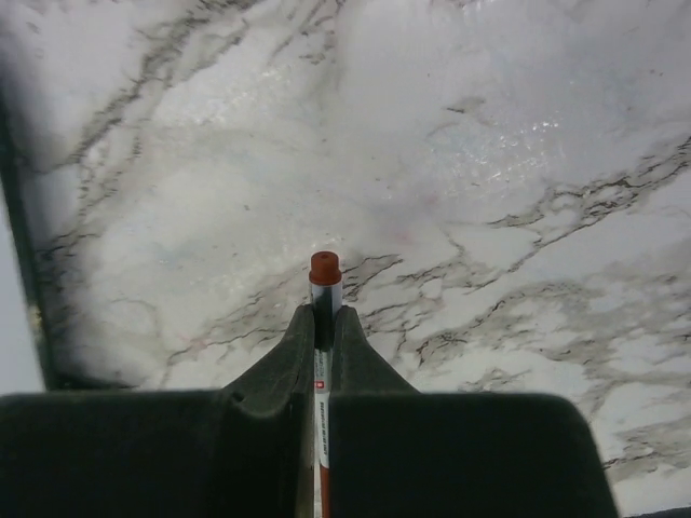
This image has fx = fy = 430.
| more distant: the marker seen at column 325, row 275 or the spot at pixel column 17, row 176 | the spot at pixel column 17, row 176 |
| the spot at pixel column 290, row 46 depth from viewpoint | 15 cm |
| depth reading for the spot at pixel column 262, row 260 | 19 cm |
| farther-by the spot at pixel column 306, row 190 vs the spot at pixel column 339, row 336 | 7 cm |
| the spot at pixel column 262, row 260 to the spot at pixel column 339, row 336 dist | 9 cm |
